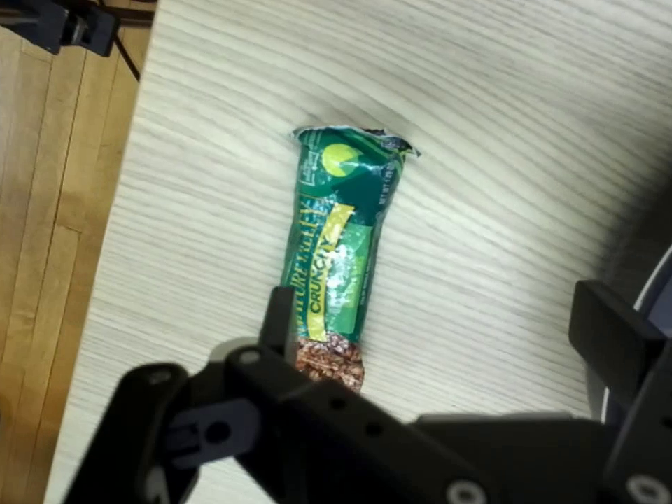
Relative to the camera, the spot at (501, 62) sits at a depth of 0.205 m.
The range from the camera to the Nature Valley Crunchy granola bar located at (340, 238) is 0.211 m.
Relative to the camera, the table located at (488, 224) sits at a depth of 0.230 m.
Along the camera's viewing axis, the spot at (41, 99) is 0.973 m out.
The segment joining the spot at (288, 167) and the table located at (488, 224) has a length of 0.094 m.
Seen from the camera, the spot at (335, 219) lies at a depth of 0.209 m.
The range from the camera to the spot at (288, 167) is 0.229 m.
